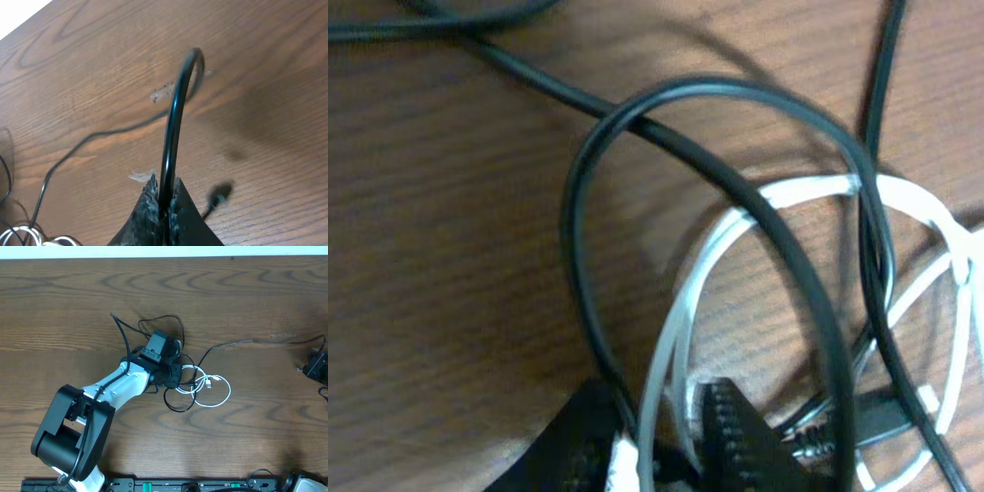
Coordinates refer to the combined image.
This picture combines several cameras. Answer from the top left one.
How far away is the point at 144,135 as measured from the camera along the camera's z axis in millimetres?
276

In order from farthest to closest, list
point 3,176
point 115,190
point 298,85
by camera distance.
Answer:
point 3,176 → point 115,190 → point 298,85

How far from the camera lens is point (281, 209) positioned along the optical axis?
201 millimetres

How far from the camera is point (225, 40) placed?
0.262 meters

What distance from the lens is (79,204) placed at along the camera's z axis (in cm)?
29.0

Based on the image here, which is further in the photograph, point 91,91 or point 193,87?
point 91,91

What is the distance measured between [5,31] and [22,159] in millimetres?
299

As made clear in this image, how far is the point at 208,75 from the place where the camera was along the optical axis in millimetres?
259

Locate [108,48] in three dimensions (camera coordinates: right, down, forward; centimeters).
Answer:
(-8.4, -11.3, 33.6)

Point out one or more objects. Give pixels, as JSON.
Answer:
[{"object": "black cable", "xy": [171, 117]}]

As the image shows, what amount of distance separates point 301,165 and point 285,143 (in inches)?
0.94

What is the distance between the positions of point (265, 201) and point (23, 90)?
424 mm

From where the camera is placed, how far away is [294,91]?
0.719 ft

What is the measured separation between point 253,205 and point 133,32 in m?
0.271

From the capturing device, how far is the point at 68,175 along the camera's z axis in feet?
1.012

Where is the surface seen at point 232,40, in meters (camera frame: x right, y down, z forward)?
(0.079, -0.097, 0.259)

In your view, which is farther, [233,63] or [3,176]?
[3,176]

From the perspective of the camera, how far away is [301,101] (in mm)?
215
